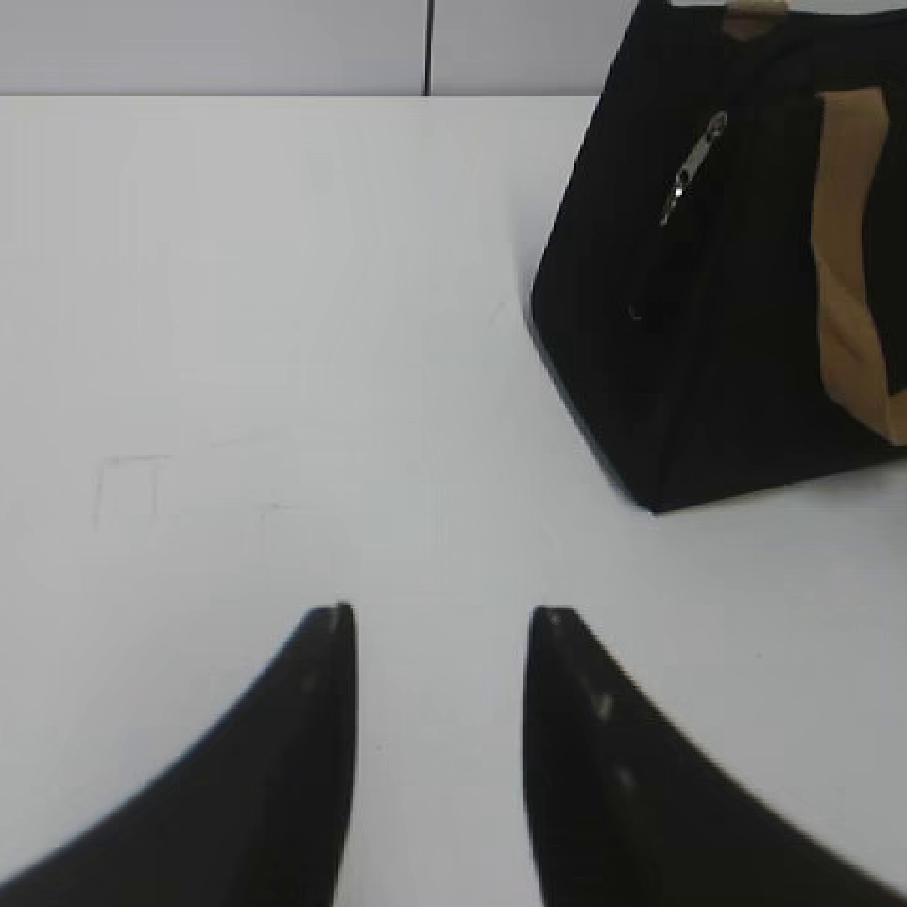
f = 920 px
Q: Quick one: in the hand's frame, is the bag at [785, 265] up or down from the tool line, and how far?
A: Up: 0.4 inches.
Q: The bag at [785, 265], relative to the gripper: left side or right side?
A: Right.
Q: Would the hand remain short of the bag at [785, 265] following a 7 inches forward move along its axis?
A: Yep.
